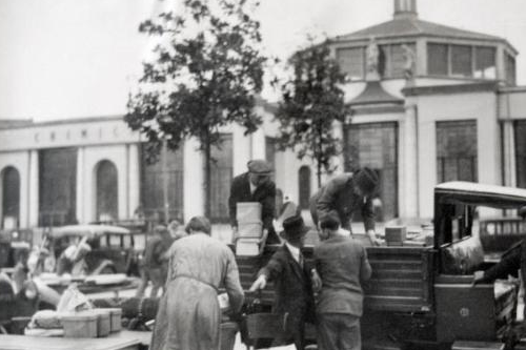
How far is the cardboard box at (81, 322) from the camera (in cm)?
527.0
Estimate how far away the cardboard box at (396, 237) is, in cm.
667.6
